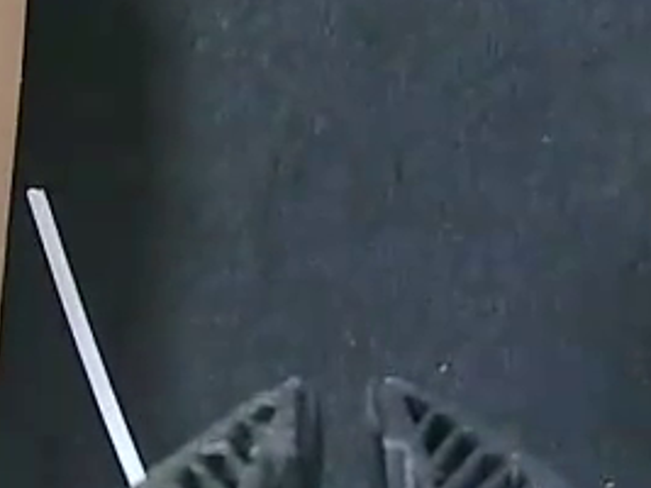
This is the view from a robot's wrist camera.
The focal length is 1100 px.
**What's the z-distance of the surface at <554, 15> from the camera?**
Approx. 0.234 m.

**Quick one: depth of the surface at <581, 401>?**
Approx. 0.213 m.

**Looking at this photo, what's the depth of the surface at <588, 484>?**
Approx. 0.209 m.

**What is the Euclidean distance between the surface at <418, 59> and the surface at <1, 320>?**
Approx. 0.099 m.

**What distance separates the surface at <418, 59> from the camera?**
Approx. 0.232 m.

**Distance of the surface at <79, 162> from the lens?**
Approx. 0.229 m.

